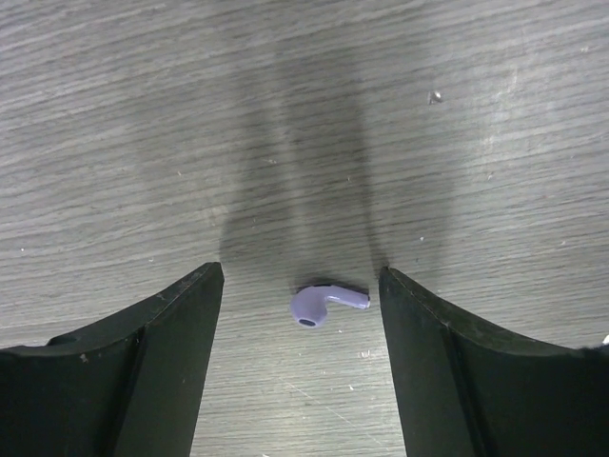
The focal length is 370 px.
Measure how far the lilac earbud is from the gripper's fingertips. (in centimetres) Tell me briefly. Around 2 cm to the lilac earbud.
